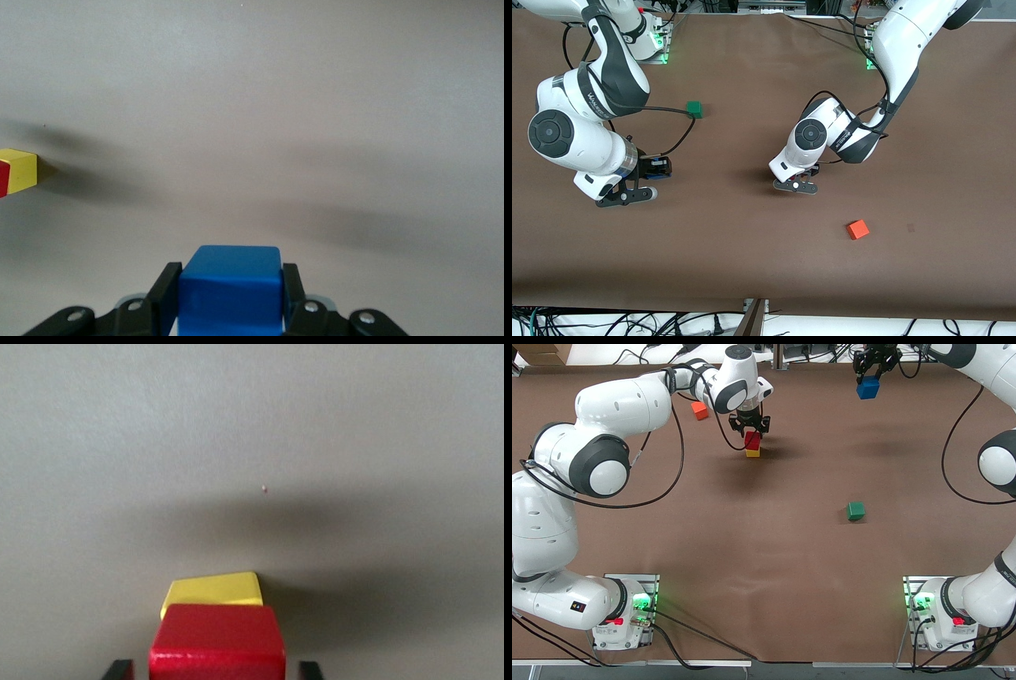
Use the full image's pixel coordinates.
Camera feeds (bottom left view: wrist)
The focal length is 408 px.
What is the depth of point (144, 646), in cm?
24.8
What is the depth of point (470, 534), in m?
0.243
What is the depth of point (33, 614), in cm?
24.1
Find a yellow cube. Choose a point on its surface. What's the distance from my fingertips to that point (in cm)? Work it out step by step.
Where the fingertips would meet: at (215, 679), depth ≈ 16.4 cm
Yellow cube: at (214, 590), depth ≈ 21.9 cm
Ahead = object depth − fingertip depth = 21.9 − 16.4 = 5.5 cm
Right of the fingertips ≈ -0.4 cm
Down from the fingertips ≈ -2.8 cm
Total distance = √(ahead² + right² + down²) = √(5.5² + (-0.4)² + (-2.8)²) = 6.2 cm
